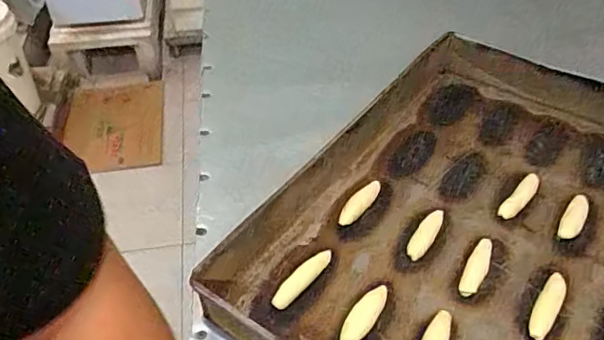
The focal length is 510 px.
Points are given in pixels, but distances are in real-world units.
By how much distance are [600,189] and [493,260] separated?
0.162m

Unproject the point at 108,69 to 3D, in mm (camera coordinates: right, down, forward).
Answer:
(-856, -446, 2253)

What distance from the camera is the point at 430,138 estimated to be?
2.008 feet

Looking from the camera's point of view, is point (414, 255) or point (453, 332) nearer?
point (453, 332)

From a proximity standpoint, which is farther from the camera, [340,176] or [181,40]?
[181,40]

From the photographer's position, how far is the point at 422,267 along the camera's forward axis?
47.0 cm

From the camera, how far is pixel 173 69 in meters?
2.382

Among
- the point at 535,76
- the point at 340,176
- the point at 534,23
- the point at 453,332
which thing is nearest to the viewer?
the point at 453,332

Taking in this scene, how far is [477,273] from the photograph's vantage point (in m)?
0.461

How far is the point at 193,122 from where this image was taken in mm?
2184

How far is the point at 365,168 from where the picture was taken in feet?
1.912

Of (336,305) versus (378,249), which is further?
(378,249)

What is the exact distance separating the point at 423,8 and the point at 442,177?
1.389ft

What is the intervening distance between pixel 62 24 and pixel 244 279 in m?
1.984

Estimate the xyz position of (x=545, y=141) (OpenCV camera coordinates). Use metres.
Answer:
(0.285, -0.034, 0.598)

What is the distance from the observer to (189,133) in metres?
2.178

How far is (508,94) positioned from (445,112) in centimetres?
8.6

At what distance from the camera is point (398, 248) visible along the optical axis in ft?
1.606

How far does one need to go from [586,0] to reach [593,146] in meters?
0.317

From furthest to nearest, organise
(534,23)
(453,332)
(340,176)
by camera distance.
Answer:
(534,23) > (340,176) > (453,332)

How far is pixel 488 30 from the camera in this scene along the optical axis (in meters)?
0.848

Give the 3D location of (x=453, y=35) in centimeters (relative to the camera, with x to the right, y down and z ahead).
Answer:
(19.7, -17.5, 66.4)
